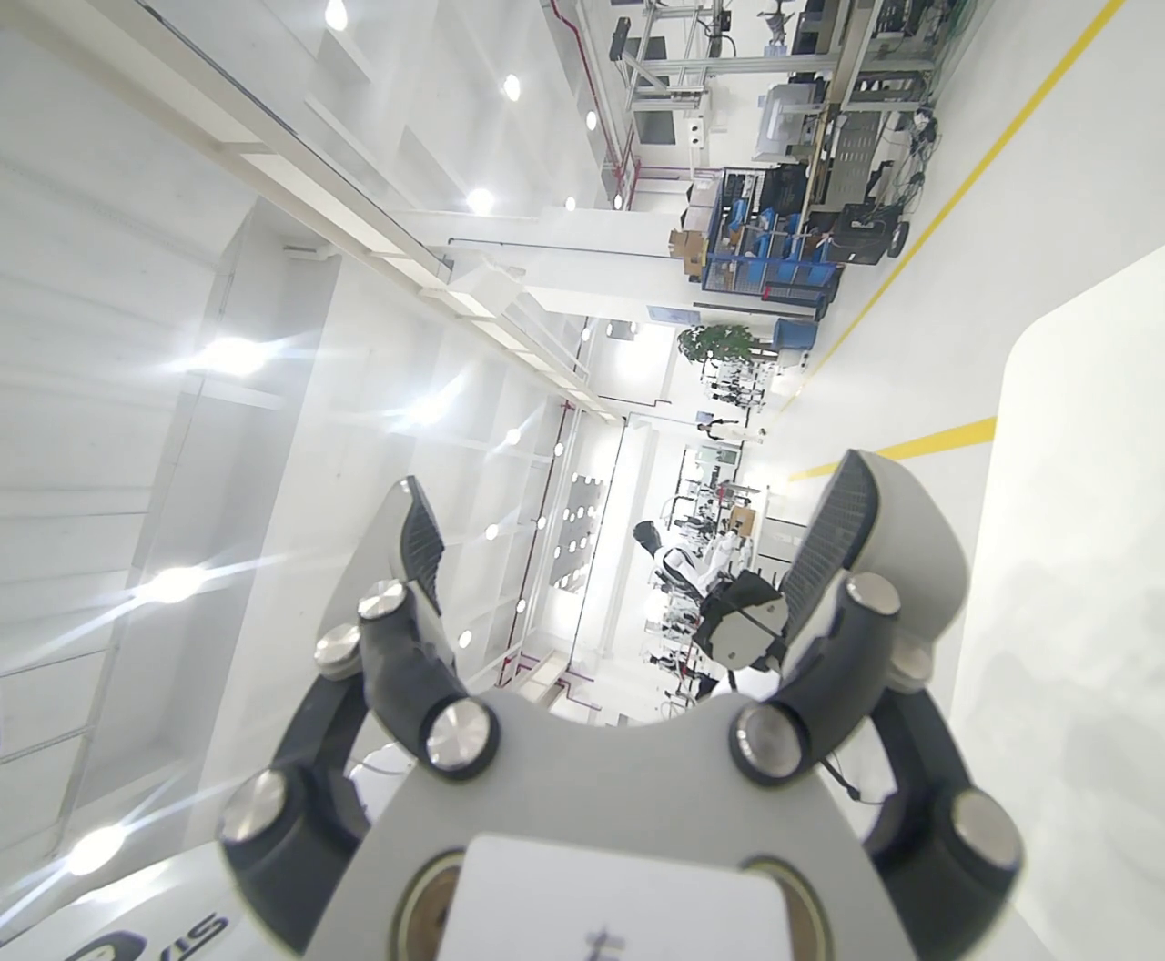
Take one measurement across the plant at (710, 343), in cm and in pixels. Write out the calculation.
True span ≈ 105.6 cm
Endpoints: (678, 345), (752, 341)
Span in the image = sqrt((752 - 678)^2 + (345 - 341)^2) = 74 px
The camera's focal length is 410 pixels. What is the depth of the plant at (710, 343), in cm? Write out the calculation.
Depth = focal length * true span / span in the image = 410 * 105.6 / 74 = 585.1 cm
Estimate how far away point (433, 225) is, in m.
5.328
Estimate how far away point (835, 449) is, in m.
3.495
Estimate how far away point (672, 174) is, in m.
7.120
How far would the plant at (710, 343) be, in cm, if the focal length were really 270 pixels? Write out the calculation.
Depth = focal length * true span / span in the image = 270 * 105.6 / 74 = 385.3 cm
